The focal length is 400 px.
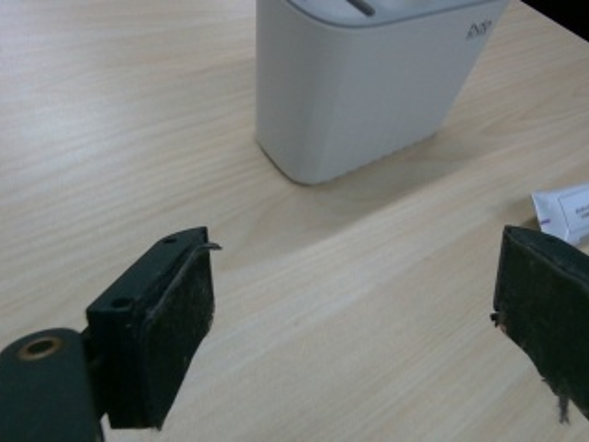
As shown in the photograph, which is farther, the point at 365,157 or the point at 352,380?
the point at 365,157

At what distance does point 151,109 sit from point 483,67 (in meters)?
0.323

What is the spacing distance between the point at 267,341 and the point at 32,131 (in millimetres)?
204

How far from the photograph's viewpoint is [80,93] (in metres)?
0.294

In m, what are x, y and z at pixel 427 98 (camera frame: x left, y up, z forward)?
(-0.087, 0.080, 0.255)

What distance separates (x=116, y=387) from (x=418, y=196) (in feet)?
0.793

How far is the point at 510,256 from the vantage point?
84 mm

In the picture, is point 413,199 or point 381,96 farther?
point 413,199

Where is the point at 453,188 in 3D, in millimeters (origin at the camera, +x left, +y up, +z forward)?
(-116, 23, 283)

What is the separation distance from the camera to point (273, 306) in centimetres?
21.2

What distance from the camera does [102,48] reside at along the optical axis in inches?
12.97

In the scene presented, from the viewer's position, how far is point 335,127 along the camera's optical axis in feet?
0.727

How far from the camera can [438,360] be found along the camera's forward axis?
20.4cm

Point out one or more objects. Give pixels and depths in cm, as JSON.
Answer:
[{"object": "cup", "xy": [367, 83], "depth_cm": 20.4}]

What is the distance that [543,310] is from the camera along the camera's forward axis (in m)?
0.074

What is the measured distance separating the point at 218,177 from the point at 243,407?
5.53 inches

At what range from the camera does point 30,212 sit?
0.754ft

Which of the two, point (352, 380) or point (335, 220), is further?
point (335, 220)
